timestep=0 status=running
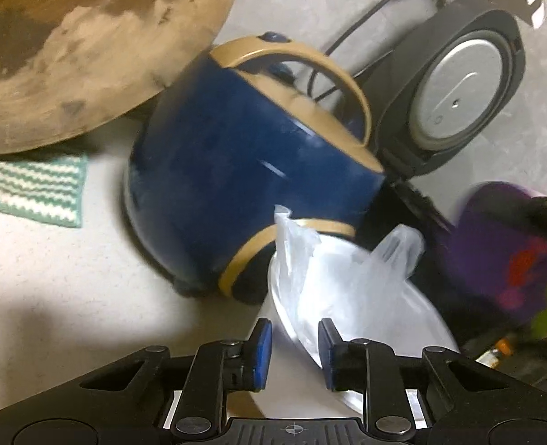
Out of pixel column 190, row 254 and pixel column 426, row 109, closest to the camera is pixel column 190, row 254.
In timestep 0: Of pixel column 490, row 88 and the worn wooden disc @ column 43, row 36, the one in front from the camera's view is the worn wooden disc @ column 43, row 36.
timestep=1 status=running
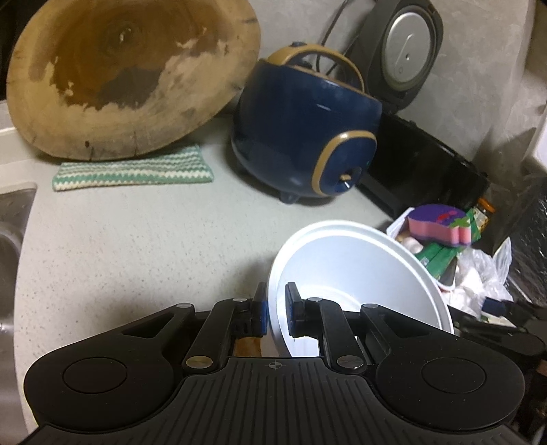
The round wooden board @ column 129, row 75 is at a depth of 0.259 m.
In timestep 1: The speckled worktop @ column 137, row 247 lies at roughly 0.228 m from the camera.
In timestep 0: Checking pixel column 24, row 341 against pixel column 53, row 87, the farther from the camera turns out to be pixel column 53, row 87.
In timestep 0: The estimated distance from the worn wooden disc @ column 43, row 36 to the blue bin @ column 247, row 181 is 0.222 m.
